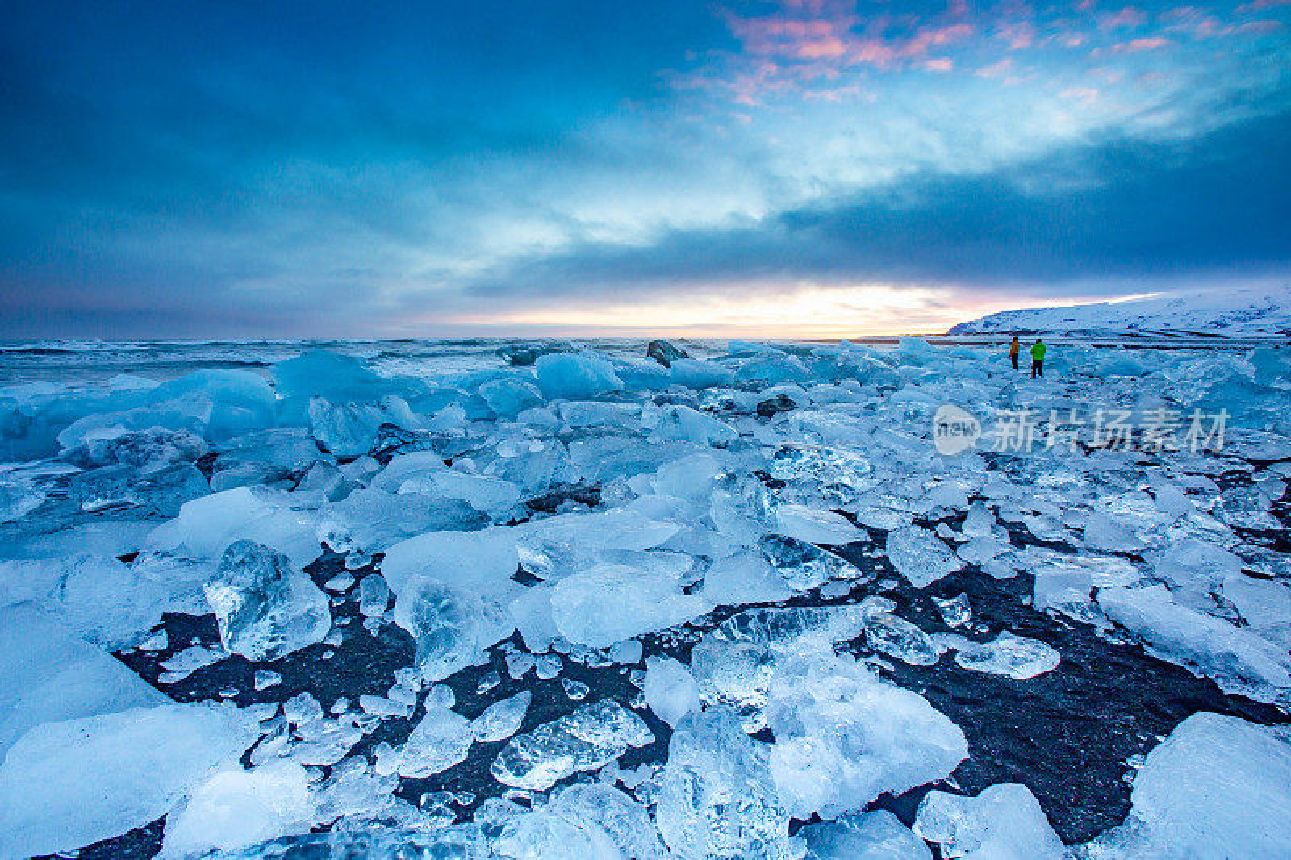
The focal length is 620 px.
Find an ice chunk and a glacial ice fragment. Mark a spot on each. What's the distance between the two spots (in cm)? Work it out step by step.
Ice chunk: at (852, 736), depth ≈ 189.3 cm
Glacial ice fragment: at (570, 746), depth ≈ 191.9 cm
Offset in the image plane ≈ 86.8 cm
Depth offset = 191.9 − 189.3 = 2.6 cm
Total distance = √(offset in the image plane² + depth offset²) = √(86.8² + 2.6²) = 86.8 cm
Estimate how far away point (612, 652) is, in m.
2.38
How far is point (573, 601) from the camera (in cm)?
240.7
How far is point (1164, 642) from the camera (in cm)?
232.0
